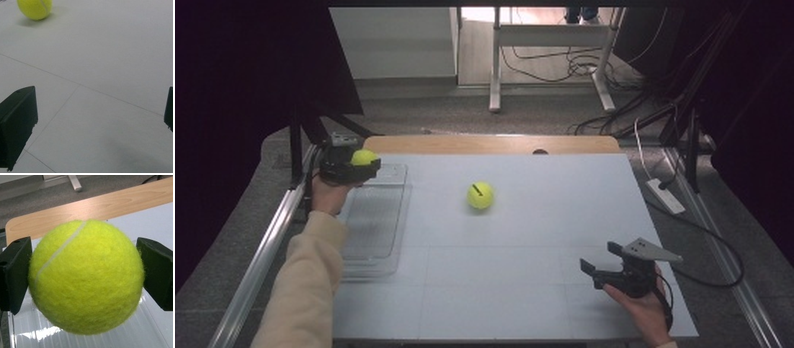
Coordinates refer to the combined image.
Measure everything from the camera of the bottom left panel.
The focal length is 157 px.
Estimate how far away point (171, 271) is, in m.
0.078
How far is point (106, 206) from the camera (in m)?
0.354
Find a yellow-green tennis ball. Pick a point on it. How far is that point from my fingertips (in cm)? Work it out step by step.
Where the fingertips would meet: pixel (80, 254), depth ≈ 10.8 cm
Yellow-green tennis ball: pixel (85, 276), depth ≈ 7.7 cm
Forward = object depth - fingertip depth = 7.7 - 10.8 = -3.1 cm
Right of the fingertips ≈ 0.1 cm
Down from the fingertips ≈ 1.2 cm
Total distance = √(forward² + right² + down²) = √((-3.1)² + 0.1² + 1.2²) = 3.3 cm
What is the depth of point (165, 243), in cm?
26.3
